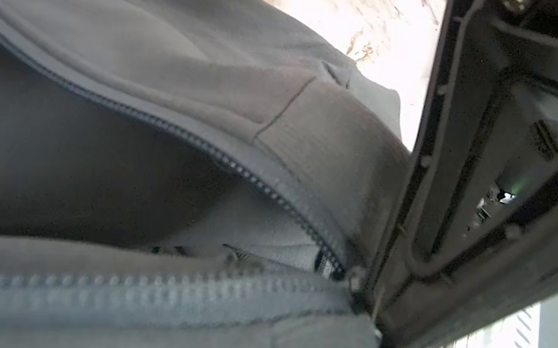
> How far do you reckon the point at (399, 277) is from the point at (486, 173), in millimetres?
33 millimeters
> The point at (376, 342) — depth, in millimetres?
81 millimeters
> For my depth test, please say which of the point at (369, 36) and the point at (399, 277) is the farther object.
The point at (369, 36)
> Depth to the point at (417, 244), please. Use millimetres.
87 millimeters
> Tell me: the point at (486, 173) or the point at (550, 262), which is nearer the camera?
The point at (550, 262)
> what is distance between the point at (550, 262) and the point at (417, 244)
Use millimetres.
26 millimeters
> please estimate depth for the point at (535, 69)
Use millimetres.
85 millimeters
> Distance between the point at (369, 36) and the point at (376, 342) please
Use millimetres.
367 millimeters
